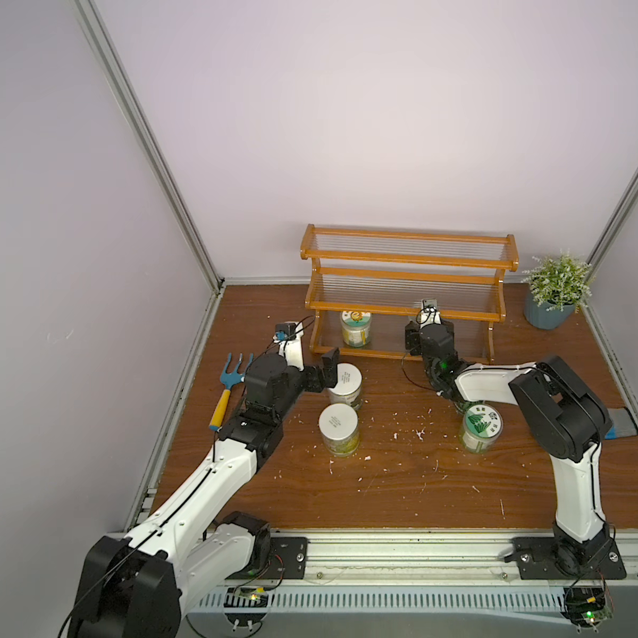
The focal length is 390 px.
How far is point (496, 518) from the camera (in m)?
0.798
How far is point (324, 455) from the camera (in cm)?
88.2
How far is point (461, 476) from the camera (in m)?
0.860
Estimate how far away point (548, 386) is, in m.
0.604
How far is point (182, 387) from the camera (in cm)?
105.6
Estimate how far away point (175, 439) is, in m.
0.921
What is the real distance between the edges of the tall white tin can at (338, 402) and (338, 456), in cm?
12.0
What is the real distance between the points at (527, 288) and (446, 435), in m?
0.465
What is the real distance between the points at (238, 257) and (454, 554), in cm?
98.1
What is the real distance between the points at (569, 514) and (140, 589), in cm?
60.3
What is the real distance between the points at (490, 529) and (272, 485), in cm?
46.8
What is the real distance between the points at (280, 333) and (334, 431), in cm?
26.5
